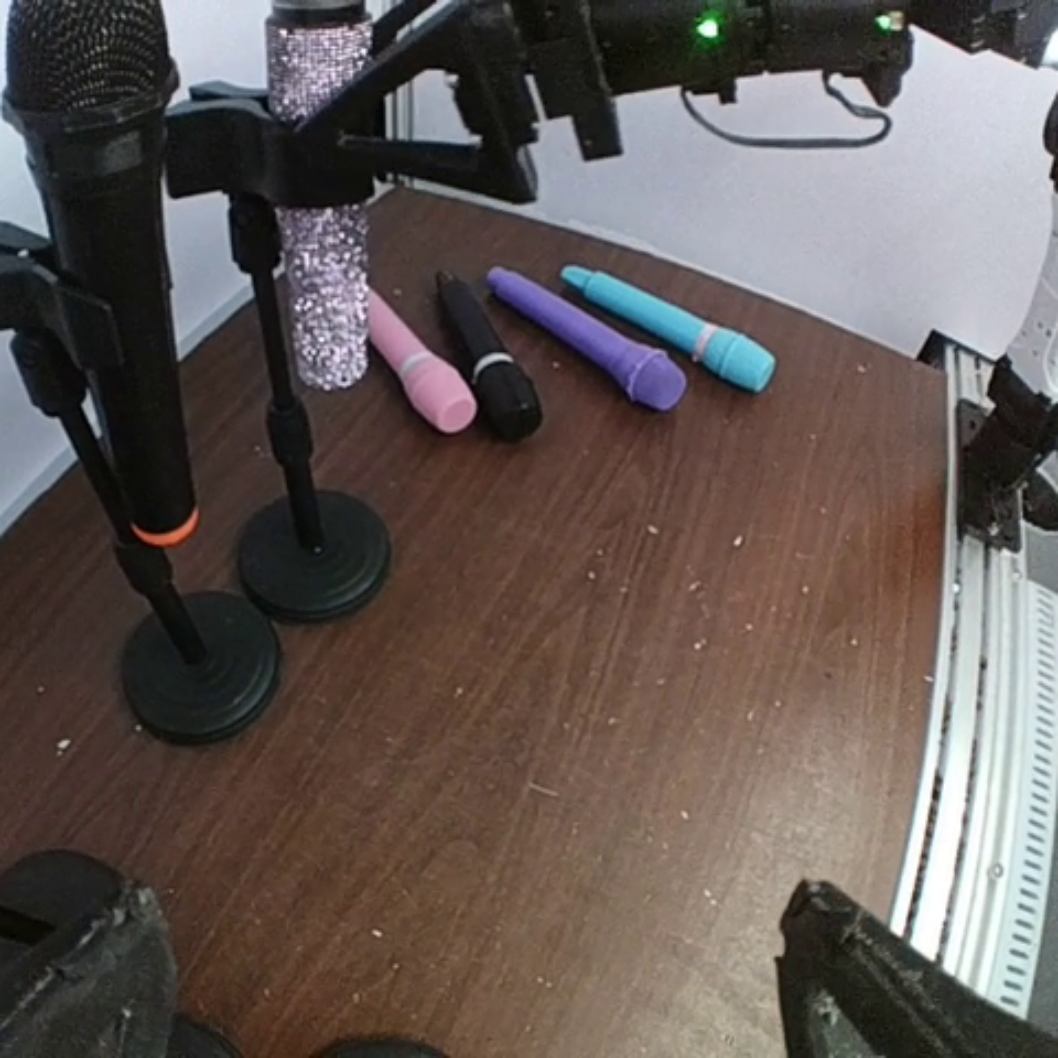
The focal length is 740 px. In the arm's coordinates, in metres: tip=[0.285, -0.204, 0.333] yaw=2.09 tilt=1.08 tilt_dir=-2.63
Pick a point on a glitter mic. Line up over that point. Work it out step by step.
Glitter mic: at (320, 38)
Spot straight below the gripper: (469, 1013)
Offset right in the picture ≈ -0.057 m
Offset up in the picture ≈ 0.270 m
Picture right, in the arm's axes = (cos(yaw), sin(yaw)) = (cos(2.09), sin(2.09)) = (-0.496, 0.868)
Picture up, in the arm's axes = (-sin(yaw), cos(yaw)) = (-0.868, -0.496)
Move = offset right × picture right + offset up × picture up = -0.057 × (-0.496, 0.868) + 0.270 × (-0.868, -0.496) = (-0.206, -0.183) m
New position = tip + move = (0.285, -0.204) + (-0.206, -0.183) = (0.079, -0.387) m
Distance to move = √((-0.206)² + (-0.183)²) = 0.276 m
Lined up already (within 0.02 m)? 0.276 ≥ 0.02, so no
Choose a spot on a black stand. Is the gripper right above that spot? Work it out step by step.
Black stand: at (201, 662)
Spot straight below the gripper: (469, 1013)
Offset right in the picture ≈ -0.171 m
Offset up in the picture ≈ 0.201 m
Picture right, in the arm's axes = (cos(yaw), sin(yaw)) = (cos(2.09), sin(2.09)) = (-0.496, 0.868)
Picture up, in the arm's axes = (-sin(yaw), cos(yaw)) = (-0.868, -0.496)
Move = offset right × picture right + offset up × picture up = -0.171 × (-0.496, 0.868) + 0.201 × (-0.868, -0.496) = (-0.090, -0.248) m
New position = tip + move = (0.285, -0.204) + (-0.090, -0.248) = (0.195, -0.452) m
Distance to move = √((-0.090)² + (-0.248)²) = 0.264 m
Lined up (within 0.02 m)? 0.264 ≥ 0.02, so no
